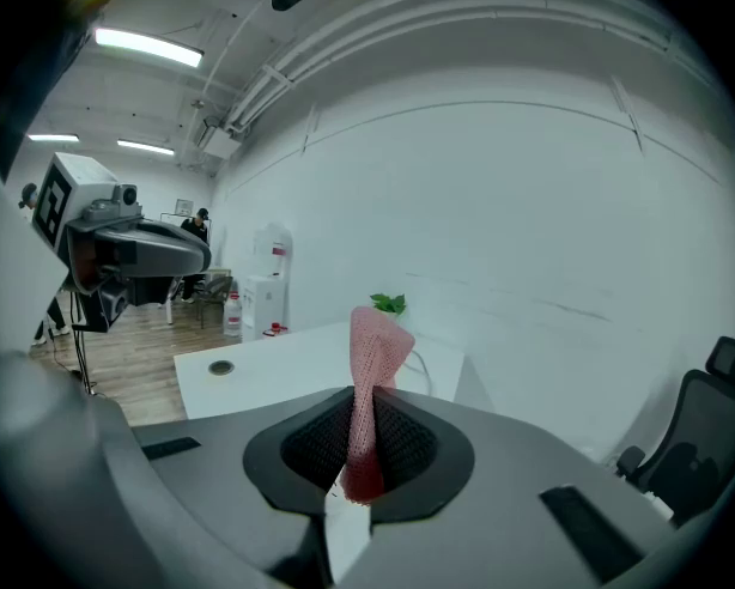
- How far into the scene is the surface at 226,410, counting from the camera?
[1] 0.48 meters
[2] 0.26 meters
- [2] 0.26 meters
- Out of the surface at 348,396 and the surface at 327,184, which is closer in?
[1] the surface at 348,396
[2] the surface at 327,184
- [1] the surface at 348,396
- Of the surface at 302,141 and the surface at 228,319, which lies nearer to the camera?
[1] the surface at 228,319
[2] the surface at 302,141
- [2] the surface at 302,141
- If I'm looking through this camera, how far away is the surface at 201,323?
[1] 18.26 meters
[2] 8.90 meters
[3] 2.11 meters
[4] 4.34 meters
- [3] 2.11 meters
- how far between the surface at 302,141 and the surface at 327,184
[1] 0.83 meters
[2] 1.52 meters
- [1] 0.83 meters
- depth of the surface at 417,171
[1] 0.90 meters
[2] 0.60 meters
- [1] 0.90 meters
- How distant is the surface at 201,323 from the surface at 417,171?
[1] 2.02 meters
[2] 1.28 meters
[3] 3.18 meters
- [3] 3.18 meters
